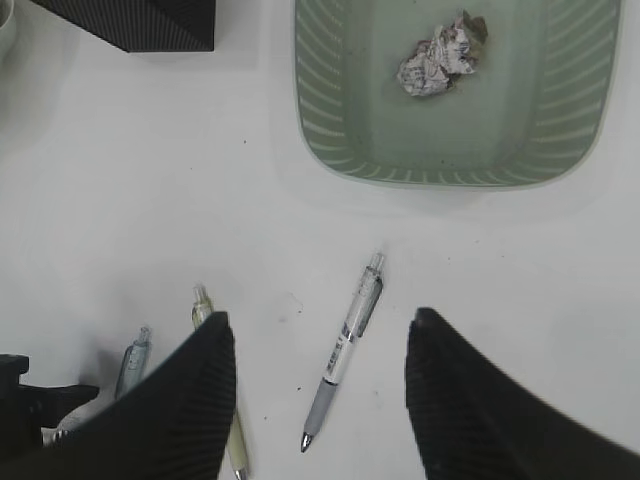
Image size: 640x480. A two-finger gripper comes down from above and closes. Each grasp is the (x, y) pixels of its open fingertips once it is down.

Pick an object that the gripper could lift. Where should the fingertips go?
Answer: [[317, 350], [362, 370]]

